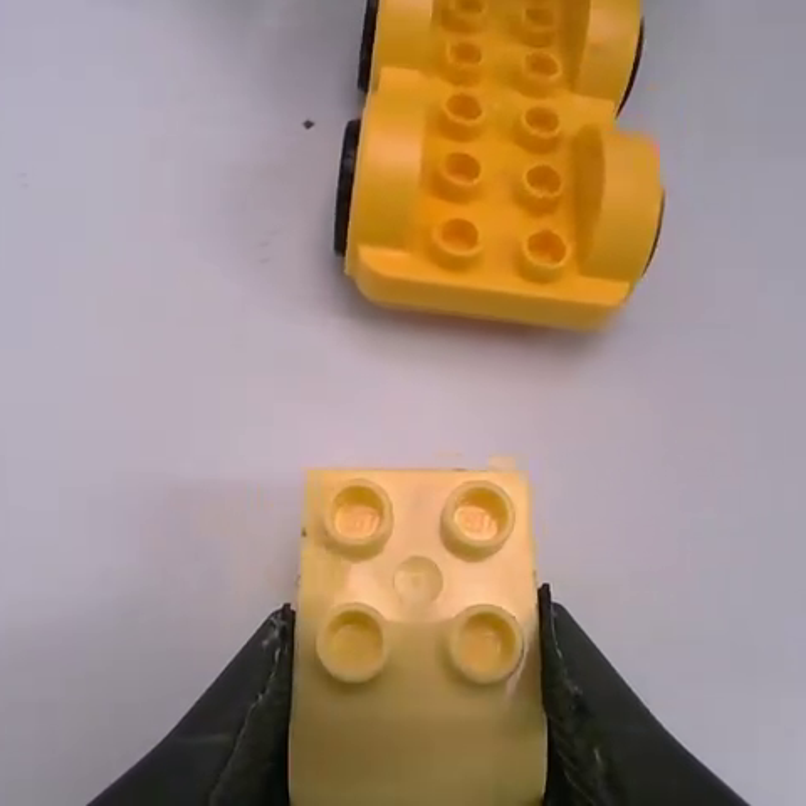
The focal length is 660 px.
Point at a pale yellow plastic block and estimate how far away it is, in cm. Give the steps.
Position in the image: (417, 692)
Edge pixels: (296, 638), (538, 638)
Size in pixels = 538 − 296 = 242 px
Actual size ≈ 3.2 cm
Distance = focal length × actual size ÷ size in pixels = 660 × 3.2 ÷ 242 = 8.7 cm
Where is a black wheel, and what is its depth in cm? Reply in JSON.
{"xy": [350, 150], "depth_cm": 12.0}
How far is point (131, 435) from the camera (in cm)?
12.0
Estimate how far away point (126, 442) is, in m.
0.120
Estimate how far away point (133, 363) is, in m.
0.126
